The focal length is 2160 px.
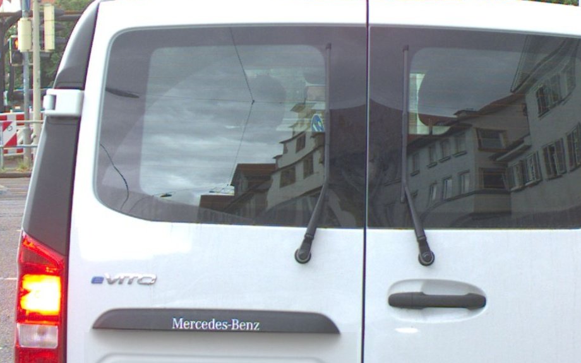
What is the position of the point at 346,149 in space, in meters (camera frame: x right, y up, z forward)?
(0.14, 0.08, 5.49)

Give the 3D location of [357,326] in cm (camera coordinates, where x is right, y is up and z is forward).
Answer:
(17, -36, 544)

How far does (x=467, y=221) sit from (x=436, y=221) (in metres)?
0.09

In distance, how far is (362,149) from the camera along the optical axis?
18.0 feet

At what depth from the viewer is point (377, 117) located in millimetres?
5441

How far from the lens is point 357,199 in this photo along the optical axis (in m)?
5.42

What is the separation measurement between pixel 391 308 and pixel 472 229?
0.96 feet

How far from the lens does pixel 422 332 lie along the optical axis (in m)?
5.42

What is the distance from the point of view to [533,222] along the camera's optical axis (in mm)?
5424

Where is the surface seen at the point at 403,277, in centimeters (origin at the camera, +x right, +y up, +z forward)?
(28, -24, 543)

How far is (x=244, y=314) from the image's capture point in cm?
544

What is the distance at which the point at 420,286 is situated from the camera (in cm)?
543

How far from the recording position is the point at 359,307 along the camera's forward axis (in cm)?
544

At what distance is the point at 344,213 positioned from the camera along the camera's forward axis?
545cm
